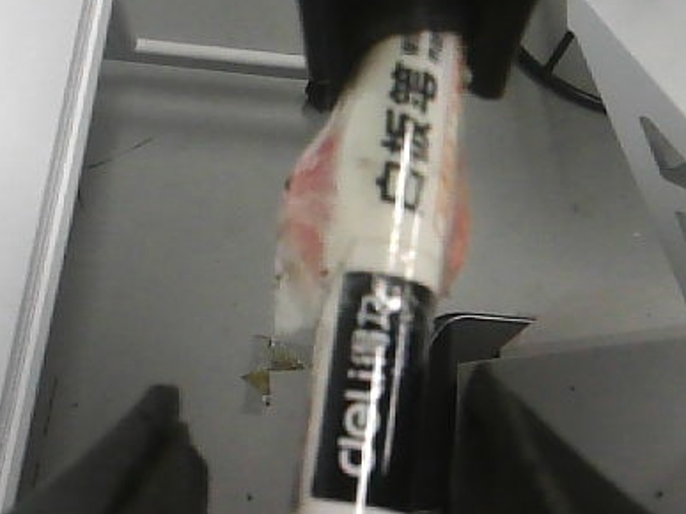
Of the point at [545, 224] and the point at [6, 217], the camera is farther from the point at [545, 224].
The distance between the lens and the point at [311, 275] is 12.4 cm.
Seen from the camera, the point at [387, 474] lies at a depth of 10.5 cm.
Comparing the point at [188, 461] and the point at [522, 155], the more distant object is the point at [522, 155].
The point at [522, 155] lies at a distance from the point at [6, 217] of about 94.3 cm.
